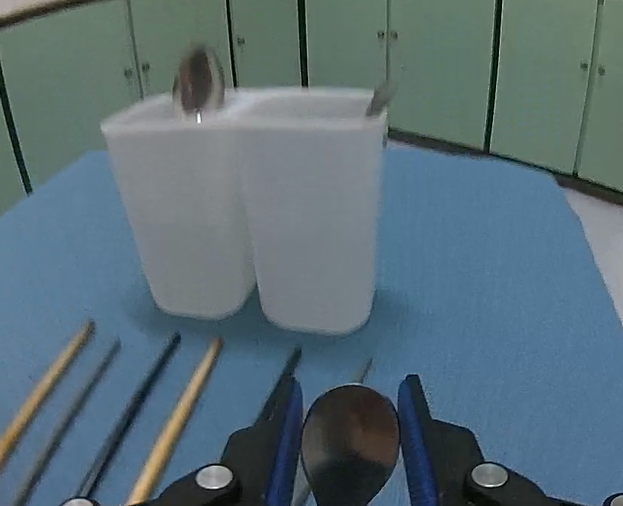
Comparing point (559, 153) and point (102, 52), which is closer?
point (102, 52)

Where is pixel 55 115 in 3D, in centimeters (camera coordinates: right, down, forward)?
(-84.2, -45.0, 129.9)

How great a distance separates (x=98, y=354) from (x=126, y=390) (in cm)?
3.9

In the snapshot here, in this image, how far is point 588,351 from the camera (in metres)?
0.23

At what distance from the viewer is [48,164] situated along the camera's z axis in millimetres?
1340

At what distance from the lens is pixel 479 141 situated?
170.5 cm

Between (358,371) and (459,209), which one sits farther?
(459,209)

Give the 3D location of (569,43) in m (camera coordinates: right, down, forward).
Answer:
(0.852, -0.726, 1.272)

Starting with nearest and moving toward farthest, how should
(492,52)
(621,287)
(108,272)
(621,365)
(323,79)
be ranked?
(621,365) → (108,272) → (621,287) → (492,52) → (323,79)

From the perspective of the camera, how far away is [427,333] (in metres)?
0.26

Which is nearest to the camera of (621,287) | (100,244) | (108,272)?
(108,272)

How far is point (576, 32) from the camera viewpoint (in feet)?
4.06

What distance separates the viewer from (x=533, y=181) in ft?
1.38

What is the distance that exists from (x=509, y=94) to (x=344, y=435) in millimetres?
1705

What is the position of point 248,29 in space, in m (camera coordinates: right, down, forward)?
(-0.280, -0.943, 1.785)

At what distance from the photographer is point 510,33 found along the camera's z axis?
1.41 meters

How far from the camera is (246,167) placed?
21.3 cm

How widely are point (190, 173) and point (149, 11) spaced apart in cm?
151.7

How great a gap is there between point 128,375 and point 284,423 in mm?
176

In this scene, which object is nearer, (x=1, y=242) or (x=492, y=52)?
(x=1, y=242)

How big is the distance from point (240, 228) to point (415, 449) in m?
0.18

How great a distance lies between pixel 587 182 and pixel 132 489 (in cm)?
172.5

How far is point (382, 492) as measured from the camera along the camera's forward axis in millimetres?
176
